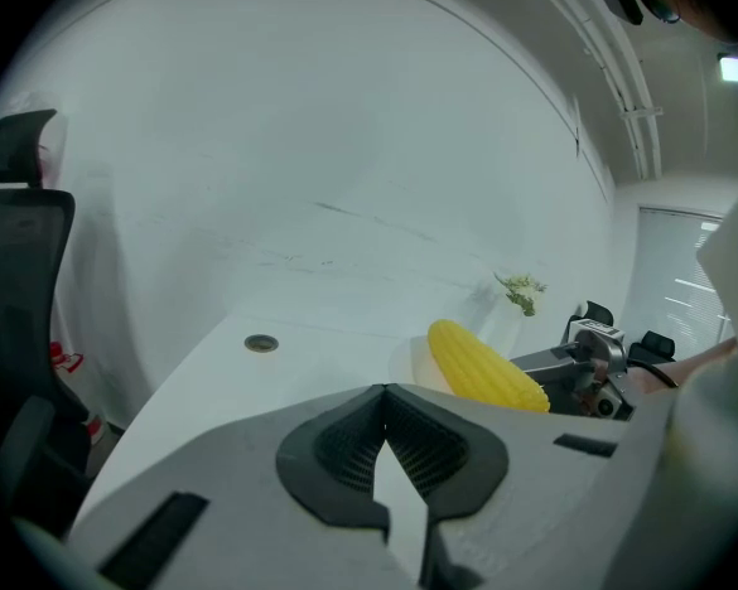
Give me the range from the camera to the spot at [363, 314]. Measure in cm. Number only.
54.4
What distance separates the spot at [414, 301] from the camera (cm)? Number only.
57.7
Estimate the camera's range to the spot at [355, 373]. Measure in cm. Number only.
36.3
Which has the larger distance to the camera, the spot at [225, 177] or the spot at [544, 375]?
spot at [225, 177]
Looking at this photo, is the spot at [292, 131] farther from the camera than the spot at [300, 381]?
yep
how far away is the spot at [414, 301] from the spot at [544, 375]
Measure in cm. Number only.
44.3
